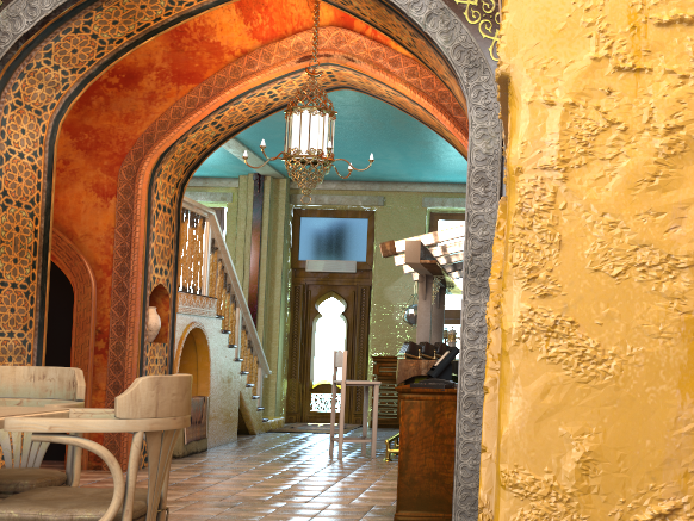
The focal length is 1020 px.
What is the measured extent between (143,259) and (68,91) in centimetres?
259

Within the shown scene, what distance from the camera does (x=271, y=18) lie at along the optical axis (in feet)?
36.2

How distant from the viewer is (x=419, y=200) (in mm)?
18672

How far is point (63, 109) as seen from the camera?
9207 mm

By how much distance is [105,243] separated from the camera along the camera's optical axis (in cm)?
1132

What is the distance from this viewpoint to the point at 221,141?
12.3 metres

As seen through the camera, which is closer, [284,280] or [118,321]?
[118,321]

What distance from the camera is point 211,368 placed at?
13.7 m

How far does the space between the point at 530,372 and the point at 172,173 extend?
10562 millimetres

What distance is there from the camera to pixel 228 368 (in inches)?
568

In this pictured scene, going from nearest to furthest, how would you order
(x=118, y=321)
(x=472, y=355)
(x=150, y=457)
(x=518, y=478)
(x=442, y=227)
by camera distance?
(x=518, y=478) → (x=150, y=457) → (x=472, y=355) → (x=118, y=321) → (x=442, y=227)

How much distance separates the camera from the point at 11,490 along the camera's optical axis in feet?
15.8

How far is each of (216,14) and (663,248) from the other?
10020 mm

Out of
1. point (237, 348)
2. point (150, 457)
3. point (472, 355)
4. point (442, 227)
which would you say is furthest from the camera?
point (442, 227)

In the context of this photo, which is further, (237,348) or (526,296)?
(237,348)

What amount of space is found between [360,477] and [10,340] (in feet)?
12.4

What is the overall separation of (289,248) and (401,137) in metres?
4.76

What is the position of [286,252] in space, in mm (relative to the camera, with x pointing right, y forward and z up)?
(-1043, 18987, 135)

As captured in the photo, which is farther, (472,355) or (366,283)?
(366,283)

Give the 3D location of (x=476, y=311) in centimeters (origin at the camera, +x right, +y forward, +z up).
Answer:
(94, 729, -37)

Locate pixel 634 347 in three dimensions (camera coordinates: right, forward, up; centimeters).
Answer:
(47, 159, -14)

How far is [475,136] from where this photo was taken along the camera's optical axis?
742 cm

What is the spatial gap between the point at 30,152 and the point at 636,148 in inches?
309
